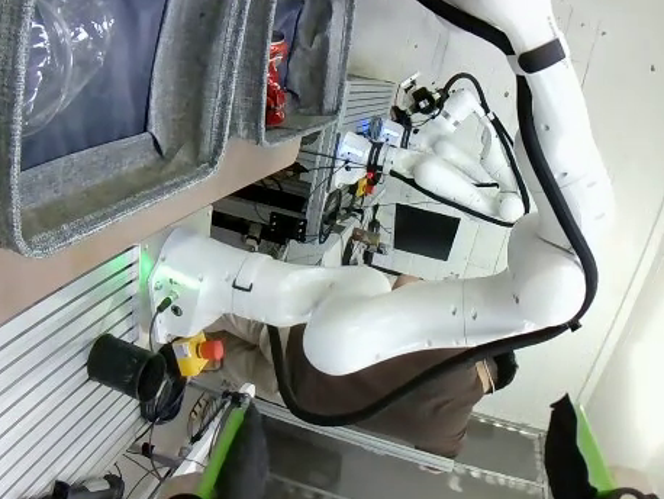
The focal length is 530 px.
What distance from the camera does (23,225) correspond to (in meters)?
0.34

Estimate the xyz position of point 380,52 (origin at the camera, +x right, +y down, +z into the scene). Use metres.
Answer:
(0.318, -1.368, 3.481)

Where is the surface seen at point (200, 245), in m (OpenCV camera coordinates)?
(-0.225, -0.008, 0.883)

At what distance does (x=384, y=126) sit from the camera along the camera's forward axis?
229.1 cm

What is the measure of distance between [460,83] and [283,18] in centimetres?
123.5

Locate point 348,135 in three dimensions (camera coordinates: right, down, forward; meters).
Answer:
(0.060, -0.434, 1.975)

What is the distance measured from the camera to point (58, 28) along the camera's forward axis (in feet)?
0.96

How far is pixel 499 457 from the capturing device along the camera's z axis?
3.60m

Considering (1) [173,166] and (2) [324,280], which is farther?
(2) [324,280]

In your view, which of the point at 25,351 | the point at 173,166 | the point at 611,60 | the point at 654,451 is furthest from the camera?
the point at 611,60

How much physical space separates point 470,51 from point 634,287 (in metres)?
2.04

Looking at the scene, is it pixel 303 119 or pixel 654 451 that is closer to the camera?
pixel 303 119

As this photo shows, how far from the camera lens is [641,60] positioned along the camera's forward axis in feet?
9.59

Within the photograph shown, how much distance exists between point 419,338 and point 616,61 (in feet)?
10.42

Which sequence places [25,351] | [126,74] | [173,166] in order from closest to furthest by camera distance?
[126,74] → [173,166] → [25,351]

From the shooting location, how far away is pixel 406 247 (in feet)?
9.66

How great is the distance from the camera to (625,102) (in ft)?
10.01

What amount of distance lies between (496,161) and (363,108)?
601 mm

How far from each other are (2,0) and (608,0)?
362.7 centimetres

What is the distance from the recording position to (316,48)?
2.591 feet

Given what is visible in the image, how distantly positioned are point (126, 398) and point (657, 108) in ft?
11.58

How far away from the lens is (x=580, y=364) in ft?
12.02
